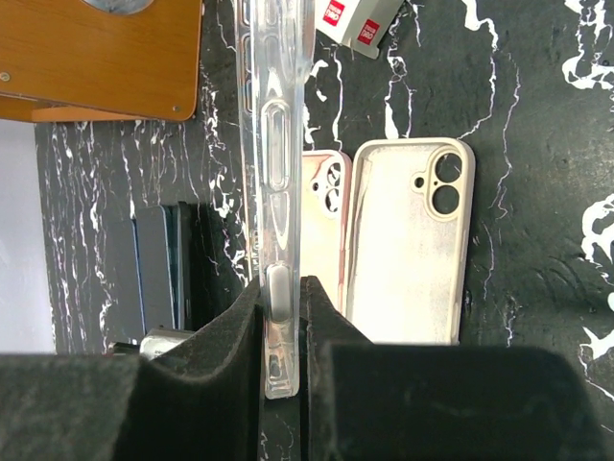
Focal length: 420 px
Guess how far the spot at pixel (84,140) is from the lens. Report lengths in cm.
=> 60.8 cm.
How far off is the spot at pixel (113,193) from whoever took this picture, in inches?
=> 21.4 in.
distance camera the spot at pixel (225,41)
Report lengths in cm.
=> 36.8 cm.
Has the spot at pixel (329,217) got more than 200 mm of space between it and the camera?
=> Yes.
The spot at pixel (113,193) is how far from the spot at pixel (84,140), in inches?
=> 5.1 in.
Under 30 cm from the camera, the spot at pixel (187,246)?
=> No.
